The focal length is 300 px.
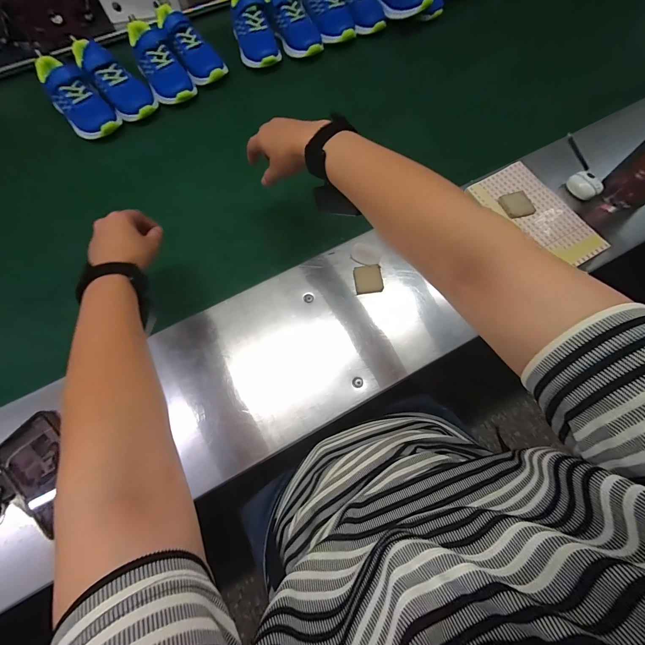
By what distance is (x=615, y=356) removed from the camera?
176 millimetres

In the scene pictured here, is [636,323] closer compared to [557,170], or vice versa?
[636,323]

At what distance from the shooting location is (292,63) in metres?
0.716

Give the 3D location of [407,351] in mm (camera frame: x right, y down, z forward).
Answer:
(174, 60, 612)

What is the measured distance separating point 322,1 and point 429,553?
1.030 m

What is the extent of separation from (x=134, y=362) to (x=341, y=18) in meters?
0.885

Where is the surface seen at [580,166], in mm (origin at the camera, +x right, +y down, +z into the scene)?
(485, -293, 563)

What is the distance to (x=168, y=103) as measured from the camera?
0.663 m

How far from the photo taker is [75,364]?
9.50 inches

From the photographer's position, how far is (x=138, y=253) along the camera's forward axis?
366 mm

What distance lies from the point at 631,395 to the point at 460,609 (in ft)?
0.497

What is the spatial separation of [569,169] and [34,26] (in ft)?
3.928

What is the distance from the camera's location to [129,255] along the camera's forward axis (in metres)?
0.362

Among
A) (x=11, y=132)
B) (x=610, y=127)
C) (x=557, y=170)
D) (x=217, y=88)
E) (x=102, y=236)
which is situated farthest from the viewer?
(x=11, y=132)

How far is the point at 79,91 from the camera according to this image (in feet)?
1.969

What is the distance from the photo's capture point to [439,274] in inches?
10.06

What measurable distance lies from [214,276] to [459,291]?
0.404m

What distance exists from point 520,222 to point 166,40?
80.6 centimetres

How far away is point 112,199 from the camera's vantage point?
68.0 centimetres

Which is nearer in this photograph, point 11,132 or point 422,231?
point 422,231

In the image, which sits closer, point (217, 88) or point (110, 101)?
point (110, 101)

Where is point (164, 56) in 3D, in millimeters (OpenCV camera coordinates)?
(-334, -562, 634)

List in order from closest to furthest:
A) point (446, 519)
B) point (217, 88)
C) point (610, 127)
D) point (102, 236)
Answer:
point (446, 519) < point (102, 236) < point (610, 127) < point (217, 88)
